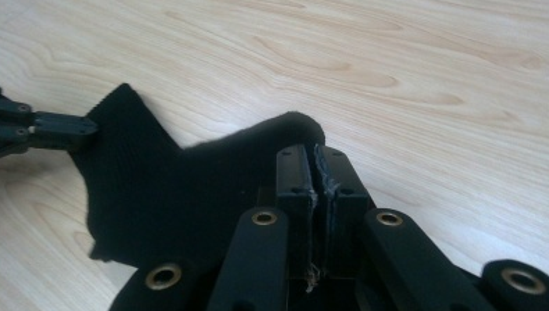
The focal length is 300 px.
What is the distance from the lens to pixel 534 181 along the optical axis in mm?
192

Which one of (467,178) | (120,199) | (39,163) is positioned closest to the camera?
(467,178)

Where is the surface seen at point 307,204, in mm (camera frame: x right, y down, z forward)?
(9, 13, 80)

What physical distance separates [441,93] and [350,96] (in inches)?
2.73

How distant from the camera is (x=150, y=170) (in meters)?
0.230

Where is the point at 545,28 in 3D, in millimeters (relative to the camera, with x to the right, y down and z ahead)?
(228, -107, 251)

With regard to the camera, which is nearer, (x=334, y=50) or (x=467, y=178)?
(x=467, y=178)

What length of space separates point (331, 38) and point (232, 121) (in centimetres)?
12.2

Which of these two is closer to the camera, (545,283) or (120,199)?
(545,283)

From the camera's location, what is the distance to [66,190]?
239 mm

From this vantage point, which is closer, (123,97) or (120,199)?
(120,199)

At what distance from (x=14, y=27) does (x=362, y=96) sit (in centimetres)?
40.8

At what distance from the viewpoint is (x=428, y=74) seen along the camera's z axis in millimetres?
244

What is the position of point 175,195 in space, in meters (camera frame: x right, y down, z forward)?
(-0.071, 0.029, 0.218)

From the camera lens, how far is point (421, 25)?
271 millimetres

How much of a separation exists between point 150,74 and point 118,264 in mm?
174

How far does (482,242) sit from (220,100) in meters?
0.216

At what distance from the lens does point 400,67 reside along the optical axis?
0.251 m

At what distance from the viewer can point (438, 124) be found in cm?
22.2

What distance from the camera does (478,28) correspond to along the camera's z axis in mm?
261

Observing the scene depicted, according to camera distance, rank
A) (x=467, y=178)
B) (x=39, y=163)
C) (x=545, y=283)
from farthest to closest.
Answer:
(x=39, y=163), (x=467, y=178), (x=545, y=283)

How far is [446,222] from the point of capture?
0.616ft

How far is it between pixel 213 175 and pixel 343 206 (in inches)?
6.18
